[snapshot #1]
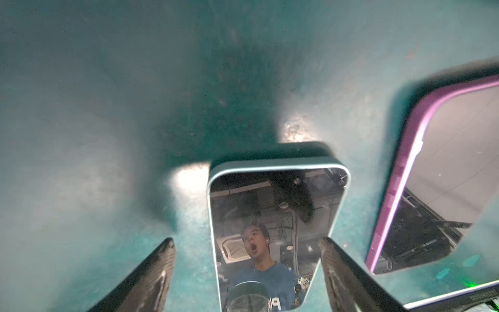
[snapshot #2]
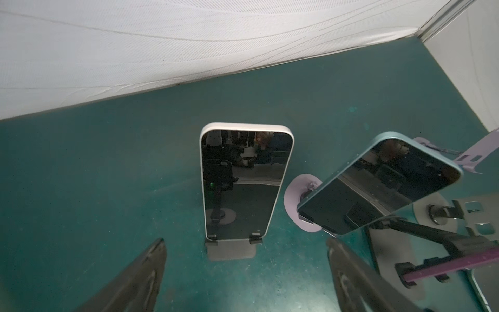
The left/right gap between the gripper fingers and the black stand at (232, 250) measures two centimetres to the left.
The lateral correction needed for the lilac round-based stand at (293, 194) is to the right.
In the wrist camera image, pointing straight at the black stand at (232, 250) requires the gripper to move down.
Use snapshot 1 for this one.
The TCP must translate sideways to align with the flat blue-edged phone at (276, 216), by two centimetres to the right.
